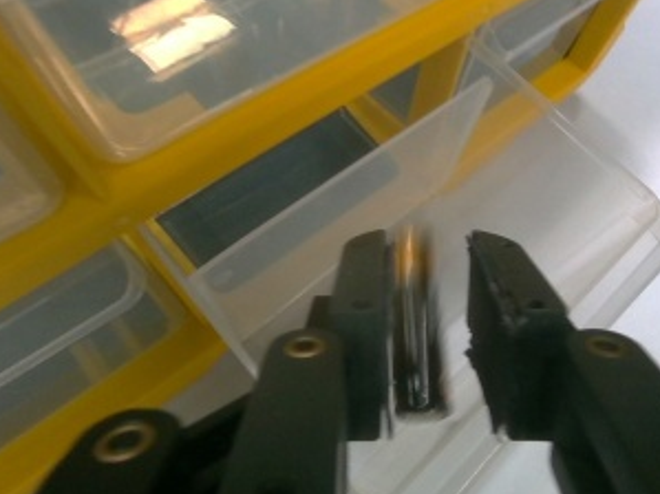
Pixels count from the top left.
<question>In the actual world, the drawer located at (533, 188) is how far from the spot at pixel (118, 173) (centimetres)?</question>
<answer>21.0</answer>
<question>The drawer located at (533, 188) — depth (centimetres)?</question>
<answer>24.9</answer>
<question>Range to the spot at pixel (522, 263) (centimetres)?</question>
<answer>7.9</answer>
